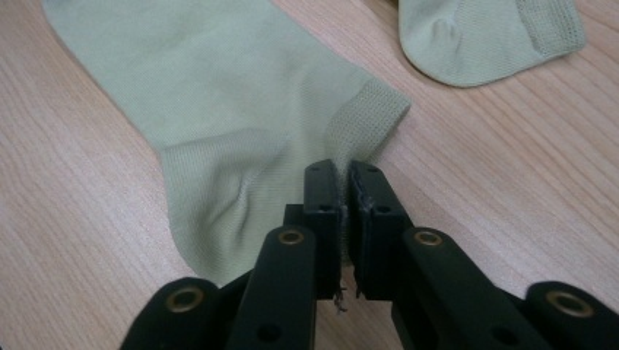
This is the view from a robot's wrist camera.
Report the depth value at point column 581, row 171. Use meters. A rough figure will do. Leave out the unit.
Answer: 0.12
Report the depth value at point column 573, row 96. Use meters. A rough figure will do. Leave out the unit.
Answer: 0.13
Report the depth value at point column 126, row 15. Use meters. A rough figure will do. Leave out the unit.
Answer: 0.13
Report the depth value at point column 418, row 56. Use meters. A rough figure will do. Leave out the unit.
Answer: 0.13
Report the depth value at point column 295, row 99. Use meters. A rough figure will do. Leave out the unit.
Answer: 0.13
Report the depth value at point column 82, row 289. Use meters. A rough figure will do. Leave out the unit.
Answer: 0.10
